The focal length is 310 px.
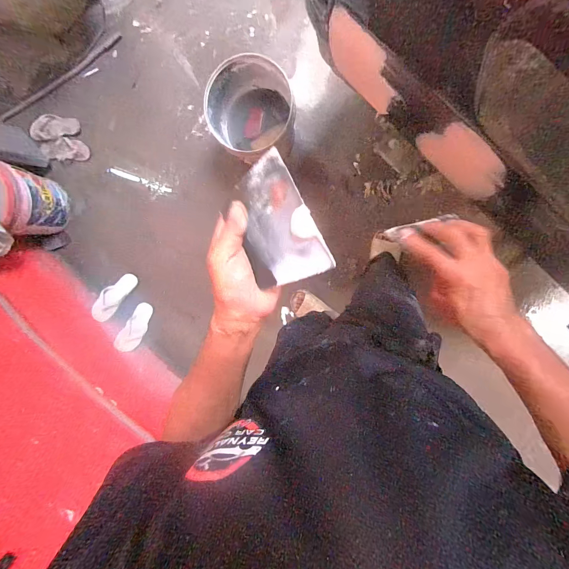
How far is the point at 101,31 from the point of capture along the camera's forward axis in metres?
1.295

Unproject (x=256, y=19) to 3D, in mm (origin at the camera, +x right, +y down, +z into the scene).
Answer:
(-115, -1079, 1262)

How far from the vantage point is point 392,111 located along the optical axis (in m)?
0.673

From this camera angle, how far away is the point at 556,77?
0.382m

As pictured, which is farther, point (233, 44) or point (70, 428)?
point (233, 44)

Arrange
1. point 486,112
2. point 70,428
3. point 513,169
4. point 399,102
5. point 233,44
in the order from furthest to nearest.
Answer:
point 233,44 > point 70,428 > point 399,102 > point 513,169 > point 486,112

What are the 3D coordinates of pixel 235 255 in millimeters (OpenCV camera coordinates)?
(-49, -29, 308)

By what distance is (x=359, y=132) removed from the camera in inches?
50.26

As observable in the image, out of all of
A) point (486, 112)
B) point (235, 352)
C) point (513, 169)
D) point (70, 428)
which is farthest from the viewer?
point (70, 428)

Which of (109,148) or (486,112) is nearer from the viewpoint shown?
(486,112)

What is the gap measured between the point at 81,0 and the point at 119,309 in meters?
1.220

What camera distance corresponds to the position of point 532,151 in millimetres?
492

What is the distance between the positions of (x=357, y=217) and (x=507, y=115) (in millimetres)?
840

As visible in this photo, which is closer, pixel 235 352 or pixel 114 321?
pixel 235 352

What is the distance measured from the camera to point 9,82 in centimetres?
131.6

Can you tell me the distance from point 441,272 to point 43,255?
154.6 centimetres

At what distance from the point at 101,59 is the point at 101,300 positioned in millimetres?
1059

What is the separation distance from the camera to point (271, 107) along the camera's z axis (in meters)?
1.165

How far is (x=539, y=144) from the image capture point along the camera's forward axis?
474 millimetres

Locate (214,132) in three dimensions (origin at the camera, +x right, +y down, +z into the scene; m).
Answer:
(-0.240, -0.520, 1.056)

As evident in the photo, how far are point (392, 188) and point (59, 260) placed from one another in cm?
150.3

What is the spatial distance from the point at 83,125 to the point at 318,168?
3.510ft

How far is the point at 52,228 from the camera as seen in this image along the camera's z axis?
1.322 metres
